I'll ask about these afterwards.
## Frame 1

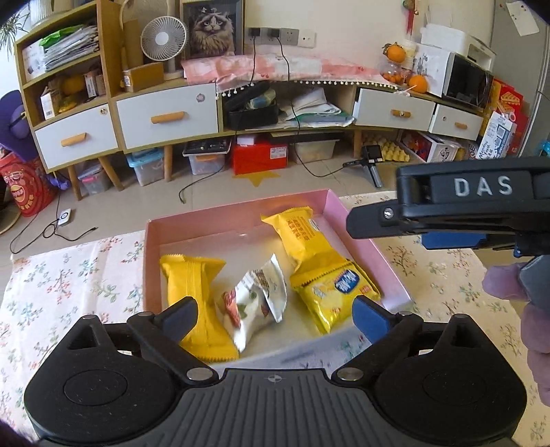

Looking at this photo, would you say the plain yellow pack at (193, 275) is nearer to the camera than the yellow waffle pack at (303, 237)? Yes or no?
Yes.
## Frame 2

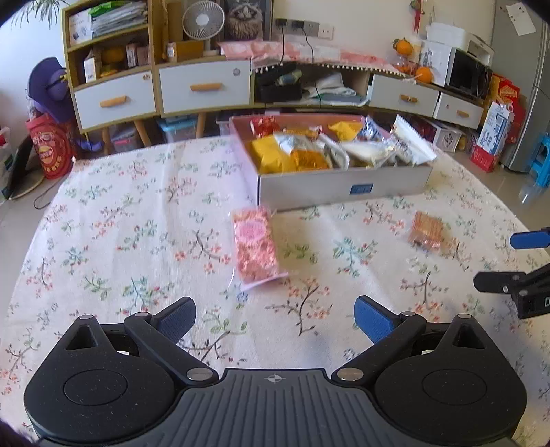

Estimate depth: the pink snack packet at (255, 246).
~21.7cm.
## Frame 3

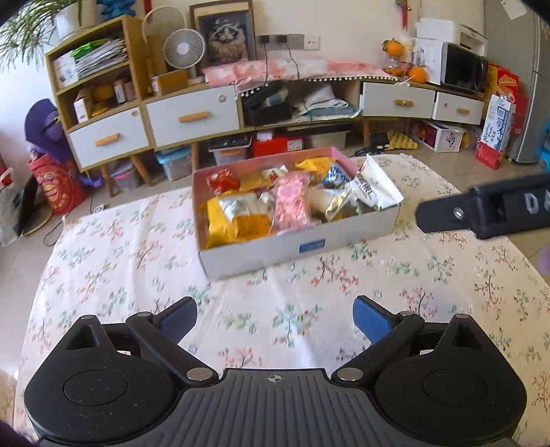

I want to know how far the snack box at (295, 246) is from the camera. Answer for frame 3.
~29.2cm.
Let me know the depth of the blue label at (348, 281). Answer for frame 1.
~26.8cm.
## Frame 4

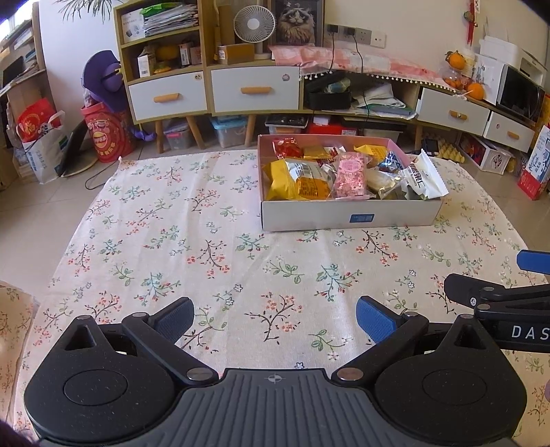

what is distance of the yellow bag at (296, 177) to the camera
~30.7cm.
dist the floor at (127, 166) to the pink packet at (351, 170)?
~44.5cm.
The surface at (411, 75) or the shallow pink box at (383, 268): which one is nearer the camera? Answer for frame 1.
The shallow pink box at (383, 268).
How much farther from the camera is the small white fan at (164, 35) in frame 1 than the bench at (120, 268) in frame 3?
33.8cm.
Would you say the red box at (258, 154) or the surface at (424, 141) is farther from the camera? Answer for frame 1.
The surface at (424, 141).
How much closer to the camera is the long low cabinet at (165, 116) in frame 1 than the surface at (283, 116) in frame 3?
23.5cm.
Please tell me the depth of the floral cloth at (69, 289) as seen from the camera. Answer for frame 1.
~26.4cm.
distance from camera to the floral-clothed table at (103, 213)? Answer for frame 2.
~27.6cm.
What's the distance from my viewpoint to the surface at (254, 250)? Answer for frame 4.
~30.8cm.
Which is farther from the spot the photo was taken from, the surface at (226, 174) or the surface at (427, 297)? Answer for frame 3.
The surface at (226, 174).
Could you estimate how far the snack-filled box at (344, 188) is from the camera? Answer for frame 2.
~28.7cm.
